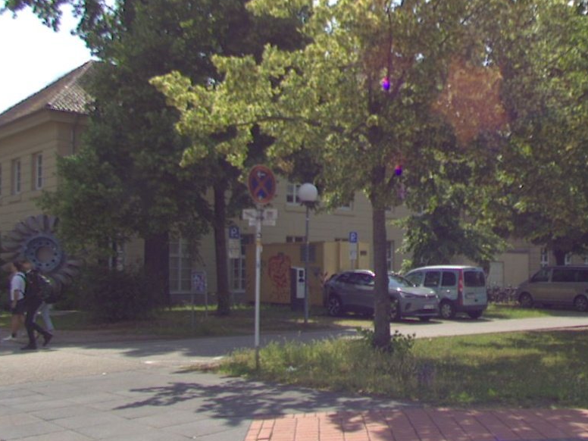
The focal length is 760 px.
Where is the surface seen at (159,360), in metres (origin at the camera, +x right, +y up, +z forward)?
(-2.28, -2.37, 13.55)

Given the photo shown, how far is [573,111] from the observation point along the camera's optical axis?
31.4ft

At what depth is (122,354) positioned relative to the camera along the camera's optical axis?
1539cm

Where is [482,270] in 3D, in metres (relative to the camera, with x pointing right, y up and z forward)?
(7.95, -2.03, 31.01)

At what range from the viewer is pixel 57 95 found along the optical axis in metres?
35.9

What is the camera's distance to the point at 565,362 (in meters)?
11.4

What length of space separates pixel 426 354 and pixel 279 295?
1901cm

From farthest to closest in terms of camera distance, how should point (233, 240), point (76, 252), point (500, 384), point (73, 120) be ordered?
point (73, 120), point (233, 240), point (76, 252), point (500, 384)

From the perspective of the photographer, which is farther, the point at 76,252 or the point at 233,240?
the point at 233,240

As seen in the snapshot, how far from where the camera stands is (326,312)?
2646cm

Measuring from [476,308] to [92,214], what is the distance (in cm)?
1273

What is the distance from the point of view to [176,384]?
10.2 metres

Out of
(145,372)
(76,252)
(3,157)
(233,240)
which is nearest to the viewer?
(145,372)

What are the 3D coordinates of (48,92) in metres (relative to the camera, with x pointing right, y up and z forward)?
(-12.27, 6.33, 41.15)

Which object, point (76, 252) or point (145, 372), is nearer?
point (145, 372)

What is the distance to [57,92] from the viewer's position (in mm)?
37114

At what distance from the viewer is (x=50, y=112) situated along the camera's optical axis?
31.7 meters

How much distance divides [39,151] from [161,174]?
15.2m

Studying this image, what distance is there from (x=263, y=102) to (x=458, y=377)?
18.7ft

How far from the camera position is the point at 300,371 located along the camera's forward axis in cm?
1042

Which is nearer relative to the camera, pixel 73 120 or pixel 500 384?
pixel 500 384

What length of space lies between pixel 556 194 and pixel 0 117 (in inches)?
1478

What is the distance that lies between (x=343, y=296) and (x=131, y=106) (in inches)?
352
